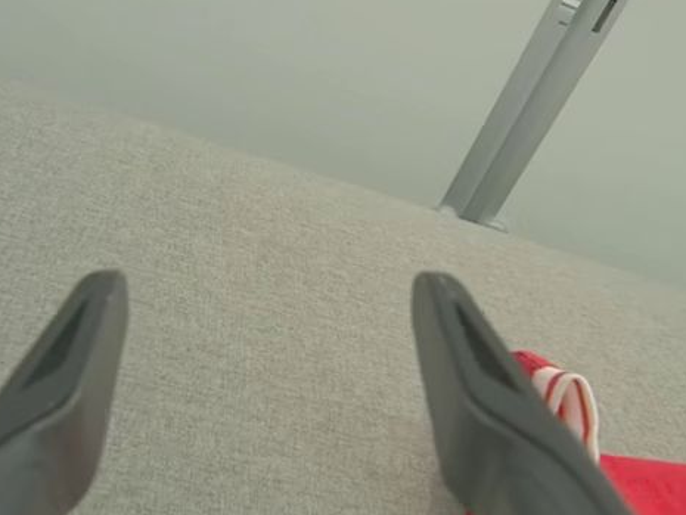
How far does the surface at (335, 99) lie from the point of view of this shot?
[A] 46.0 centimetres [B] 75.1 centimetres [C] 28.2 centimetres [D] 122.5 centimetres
B
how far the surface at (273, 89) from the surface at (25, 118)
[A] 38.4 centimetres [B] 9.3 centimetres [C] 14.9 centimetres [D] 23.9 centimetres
A
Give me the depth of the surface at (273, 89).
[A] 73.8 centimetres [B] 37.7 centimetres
A
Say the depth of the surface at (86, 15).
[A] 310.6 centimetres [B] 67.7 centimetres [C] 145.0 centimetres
B
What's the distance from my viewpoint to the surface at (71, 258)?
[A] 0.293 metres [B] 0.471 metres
A
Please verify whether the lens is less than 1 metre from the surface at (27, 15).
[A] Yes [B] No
A
